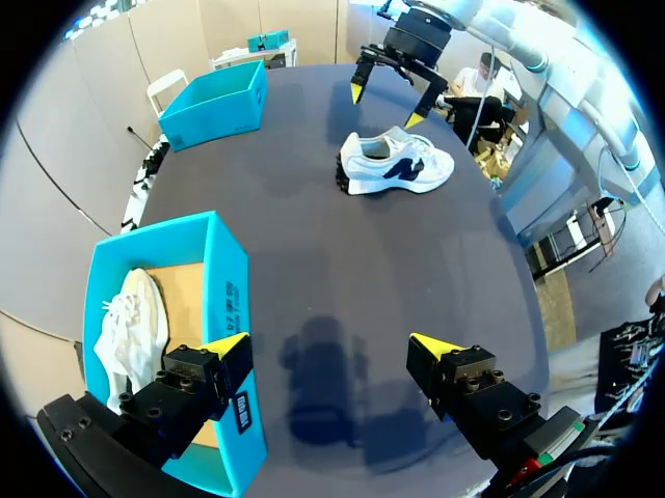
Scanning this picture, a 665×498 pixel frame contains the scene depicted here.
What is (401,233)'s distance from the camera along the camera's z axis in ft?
1.350

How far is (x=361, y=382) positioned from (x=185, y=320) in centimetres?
32.1

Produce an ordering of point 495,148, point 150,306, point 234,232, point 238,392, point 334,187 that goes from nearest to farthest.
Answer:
point 238,392 → point 150,306 → point 234,232 → point 334,187 → point 495,148

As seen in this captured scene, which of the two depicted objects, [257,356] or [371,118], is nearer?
[257,356]

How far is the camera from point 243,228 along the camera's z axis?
0.407 m

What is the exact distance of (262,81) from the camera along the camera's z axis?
1.871 ft

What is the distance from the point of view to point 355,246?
1.304ft

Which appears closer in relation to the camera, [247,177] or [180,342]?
[180,342]

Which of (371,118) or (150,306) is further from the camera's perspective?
(371,118)

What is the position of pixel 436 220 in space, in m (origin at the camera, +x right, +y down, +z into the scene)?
(0.227, -0.072, 0.429)

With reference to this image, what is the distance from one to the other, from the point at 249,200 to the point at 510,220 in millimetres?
961

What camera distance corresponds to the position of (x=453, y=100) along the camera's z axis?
3.962 feet

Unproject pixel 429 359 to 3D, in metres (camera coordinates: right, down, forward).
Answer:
(0.043, 0.046, 0.081)

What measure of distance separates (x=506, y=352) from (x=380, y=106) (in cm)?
80.7

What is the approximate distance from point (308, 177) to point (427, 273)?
0.319 meters

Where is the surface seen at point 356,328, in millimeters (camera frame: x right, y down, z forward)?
(42, 119, 337)

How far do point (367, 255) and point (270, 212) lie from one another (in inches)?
8.18

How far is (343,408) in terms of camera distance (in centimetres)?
28.2

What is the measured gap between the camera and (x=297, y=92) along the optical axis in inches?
25.95

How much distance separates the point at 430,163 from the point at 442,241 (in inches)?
6.70

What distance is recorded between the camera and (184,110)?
1.332 feet

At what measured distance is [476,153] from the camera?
69.34 inches

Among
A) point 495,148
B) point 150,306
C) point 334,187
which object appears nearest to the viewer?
point 150,306
